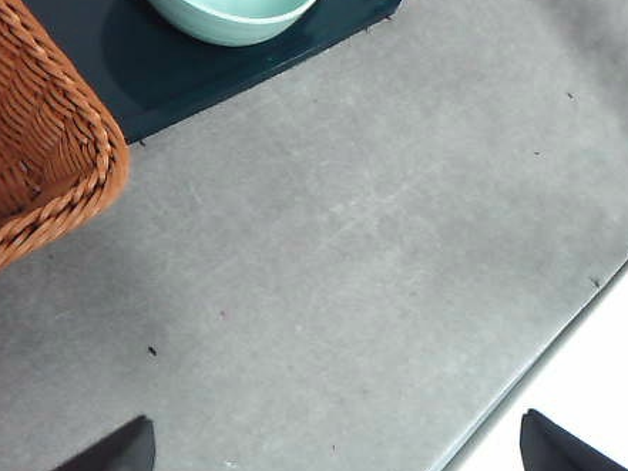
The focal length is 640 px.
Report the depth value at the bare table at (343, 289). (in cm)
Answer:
39.4 cm.
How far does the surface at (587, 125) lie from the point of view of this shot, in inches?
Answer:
20.6 in.
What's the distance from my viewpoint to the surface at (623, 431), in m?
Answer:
0.420 m.
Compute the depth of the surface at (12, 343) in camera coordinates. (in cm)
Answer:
32.2 cm.
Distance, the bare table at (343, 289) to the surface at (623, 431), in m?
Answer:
0.214 m.
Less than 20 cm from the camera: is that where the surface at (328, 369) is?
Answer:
No.
